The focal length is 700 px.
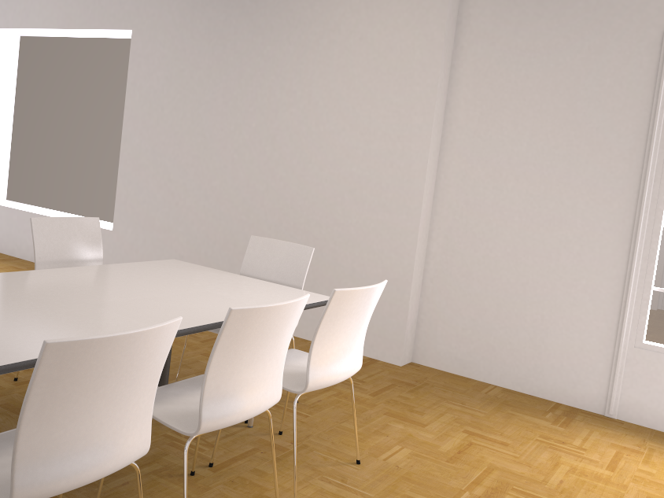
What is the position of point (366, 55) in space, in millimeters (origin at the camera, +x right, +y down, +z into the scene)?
(261, -1478, 5263)

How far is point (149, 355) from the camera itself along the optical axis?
206cm

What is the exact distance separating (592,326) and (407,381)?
1.30 m

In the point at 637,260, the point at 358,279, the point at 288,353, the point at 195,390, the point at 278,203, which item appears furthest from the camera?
the point at 278,203

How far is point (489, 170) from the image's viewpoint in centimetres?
498

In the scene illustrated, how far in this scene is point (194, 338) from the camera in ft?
17.4

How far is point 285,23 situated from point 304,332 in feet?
8.29

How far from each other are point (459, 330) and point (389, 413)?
1188 millimetres

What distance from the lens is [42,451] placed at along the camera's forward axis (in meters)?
1.87

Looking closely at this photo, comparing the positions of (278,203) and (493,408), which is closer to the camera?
(493,408)

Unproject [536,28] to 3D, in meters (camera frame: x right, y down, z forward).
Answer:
(1.42, -1.53, 4.75)

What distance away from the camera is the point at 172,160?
636 centimetres

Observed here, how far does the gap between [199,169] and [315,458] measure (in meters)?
3.41

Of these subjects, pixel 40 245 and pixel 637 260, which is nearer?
pixel 40 245

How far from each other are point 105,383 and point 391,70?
149 inches

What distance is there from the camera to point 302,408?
412 centimetres

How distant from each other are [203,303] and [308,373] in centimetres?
64

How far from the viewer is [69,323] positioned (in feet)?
8.73

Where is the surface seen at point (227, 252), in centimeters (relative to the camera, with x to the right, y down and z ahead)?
(-90, 3, 606)

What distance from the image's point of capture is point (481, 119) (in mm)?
4995

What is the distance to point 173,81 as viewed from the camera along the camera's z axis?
6315 millimetres

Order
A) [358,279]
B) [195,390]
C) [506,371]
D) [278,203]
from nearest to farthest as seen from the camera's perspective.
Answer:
[195,390] < [506,371] < [358,279] < [278,203]

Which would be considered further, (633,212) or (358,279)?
(358,279)
